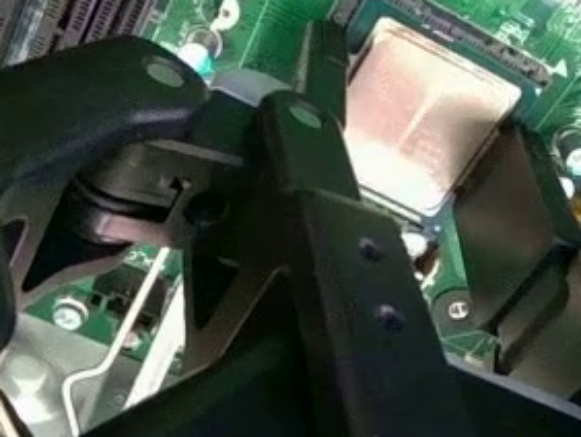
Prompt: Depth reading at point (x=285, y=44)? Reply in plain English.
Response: The estimated depth of point (x=285, y=44) from the camera is 15.4 cm.

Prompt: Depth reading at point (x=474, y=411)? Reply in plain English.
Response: The estimated depth of point (x=474, y=411) from the camera is 8.5 cm.

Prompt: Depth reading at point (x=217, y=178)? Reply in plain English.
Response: The estimated depth of point (x=217, y=178) from the camera is 10.9 cm.

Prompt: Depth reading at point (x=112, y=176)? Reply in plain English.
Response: The estimated depth of point (x=112, y=176) from the camera is 10.5 cm.

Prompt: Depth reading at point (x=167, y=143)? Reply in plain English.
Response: The estimated depth of point (x=167, y=143) from the camera is 10.4 cm.

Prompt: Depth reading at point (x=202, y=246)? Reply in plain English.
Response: The estimated depth of point (x=202, y=246) from the camera is 11.2 cm.

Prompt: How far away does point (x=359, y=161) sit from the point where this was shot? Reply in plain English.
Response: The range from the camera to point (x=359, y=161) is 16.0 cm.

